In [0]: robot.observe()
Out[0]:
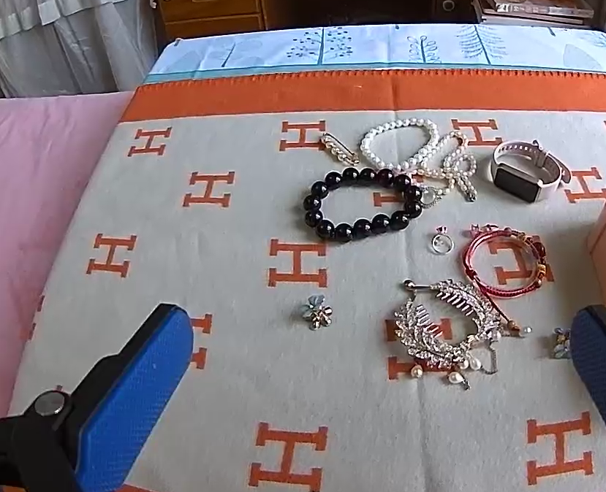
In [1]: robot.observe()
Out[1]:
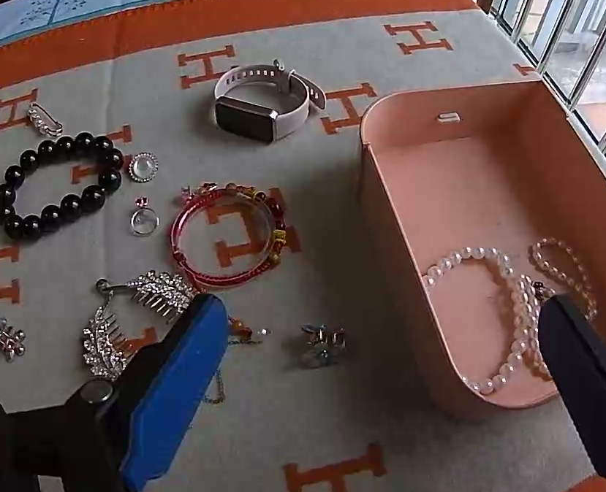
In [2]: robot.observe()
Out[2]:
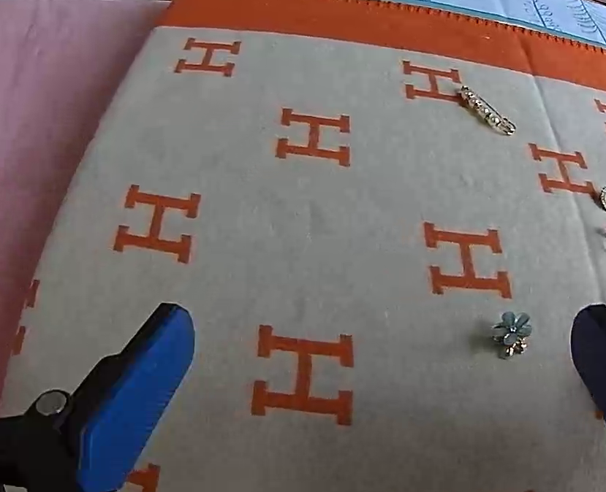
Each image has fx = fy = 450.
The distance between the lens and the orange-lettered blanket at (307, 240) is 24.5 cm.
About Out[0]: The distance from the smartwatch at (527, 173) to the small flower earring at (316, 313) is 23.0 cm.
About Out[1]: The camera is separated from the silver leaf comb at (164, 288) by 23.3 cm.
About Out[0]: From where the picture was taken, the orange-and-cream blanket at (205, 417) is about 29.3 cm away.
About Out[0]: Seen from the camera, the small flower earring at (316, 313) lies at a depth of 32.0 cm.
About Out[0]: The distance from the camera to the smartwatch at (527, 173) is 37.0 cm.
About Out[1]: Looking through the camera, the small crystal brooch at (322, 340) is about 21.8 cm away.
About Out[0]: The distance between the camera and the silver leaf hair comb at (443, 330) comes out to 30.4 cm.
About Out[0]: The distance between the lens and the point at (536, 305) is 29.8 cm.
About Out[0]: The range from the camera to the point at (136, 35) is 128.7 cm.
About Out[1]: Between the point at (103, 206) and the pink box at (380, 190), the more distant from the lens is the point at (103, 206).
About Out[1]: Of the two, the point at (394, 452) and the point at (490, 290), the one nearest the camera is the point at (394, 452).
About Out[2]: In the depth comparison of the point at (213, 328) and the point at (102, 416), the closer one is the point at (102, 416).
